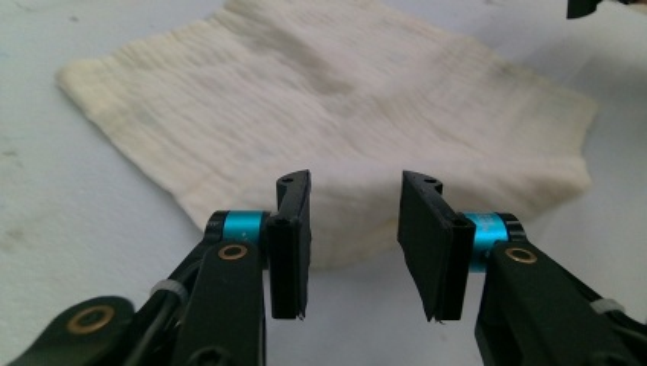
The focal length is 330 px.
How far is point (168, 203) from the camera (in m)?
0.167
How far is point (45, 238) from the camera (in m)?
0.148
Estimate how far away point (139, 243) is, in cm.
15.2
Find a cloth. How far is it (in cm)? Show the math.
Location: (324, 87)
Edges: (106, 133), (585, 133)
Apparent span = 585 - 106 = 479 px
True span ≈ 32.5 cm
Depth = focal length × true span / apparent span = 330 × 32.5 / 479 = 22.4 cm
